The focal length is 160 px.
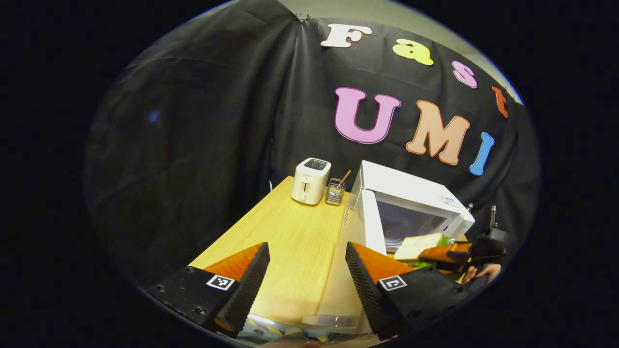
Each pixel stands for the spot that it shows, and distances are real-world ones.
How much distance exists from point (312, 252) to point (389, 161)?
1.911 ft

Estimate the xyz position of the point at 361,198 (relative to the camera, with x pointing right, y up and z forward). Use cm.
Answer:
(11.0, -5.1, 31.3)

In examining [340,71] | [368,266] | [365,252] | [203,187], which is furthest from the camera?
[340,71]

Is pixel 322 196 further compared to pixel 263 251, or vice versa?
pixel 322 196

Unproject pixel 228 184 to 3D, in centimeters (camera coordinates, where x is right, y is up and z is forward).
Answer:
(-34.0, -3.6, 58.3)

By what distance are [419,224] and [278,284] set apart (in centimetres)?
51.0

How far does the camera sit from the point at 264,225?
18.09 inches

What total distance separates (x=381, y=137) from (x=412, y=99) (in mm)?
279

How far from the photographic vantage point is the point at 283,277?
0.296m

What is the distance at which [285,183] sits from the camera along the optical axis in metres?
0.764

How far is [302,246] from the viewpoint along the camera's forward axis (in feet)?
1.345

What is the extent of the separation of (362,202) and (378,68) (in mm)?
749

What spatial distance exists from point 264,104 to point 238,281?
76.1 centimetres

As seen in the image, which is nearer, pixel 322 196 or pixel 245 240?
pixel 245 240

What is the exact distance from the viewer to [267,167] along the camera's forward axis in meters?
0.855

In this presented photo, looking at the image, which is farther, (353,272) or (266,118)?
(266,118)

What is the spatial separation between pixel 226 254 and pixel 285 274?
0.544 feet

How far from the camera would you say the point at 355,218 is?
0.993ft

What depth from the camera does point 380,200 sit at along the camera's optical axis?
0.340 metres

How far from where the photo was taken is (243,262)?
0.095m

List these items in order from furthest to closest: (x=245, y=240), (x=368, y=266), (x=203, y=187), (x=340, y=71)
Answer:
(x=340, y=71) → (x=203, y=187) → (x=245, y=240) → (x=368, y=266)

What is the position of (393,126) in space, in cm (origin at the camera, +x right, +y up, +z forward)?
(39.0, 26.6, 60.6)

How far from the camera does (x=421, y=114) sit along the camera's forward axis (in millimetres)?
513
